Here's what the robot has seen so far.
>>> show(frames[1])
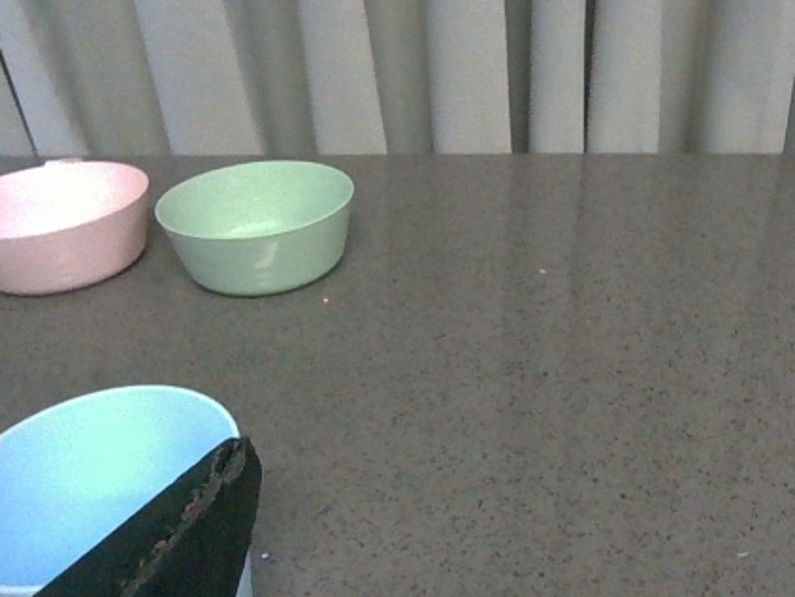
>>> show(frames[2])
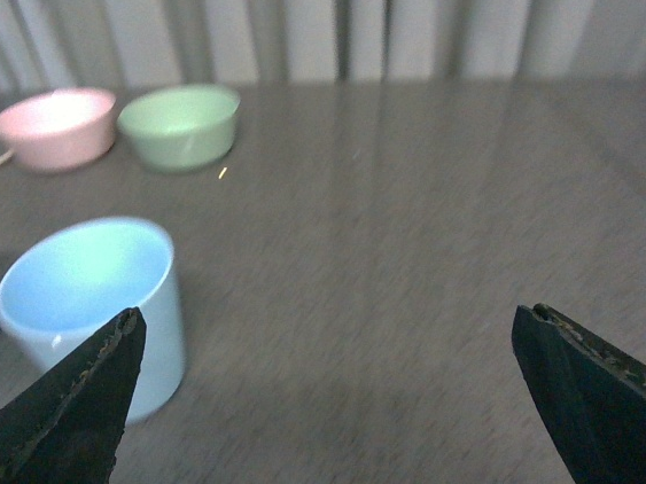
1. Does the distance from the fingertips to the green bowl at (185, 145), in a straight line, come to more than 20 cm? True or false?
true
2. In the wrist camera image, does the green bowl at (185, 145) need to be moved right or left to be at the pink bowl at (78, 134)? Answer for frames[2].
left
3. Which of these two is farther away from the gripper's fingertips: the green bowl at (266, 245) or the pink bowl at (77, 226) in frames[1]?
pink bowl
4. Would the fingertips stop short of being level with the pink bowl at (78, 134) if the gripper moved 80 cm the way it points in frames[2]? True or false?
false
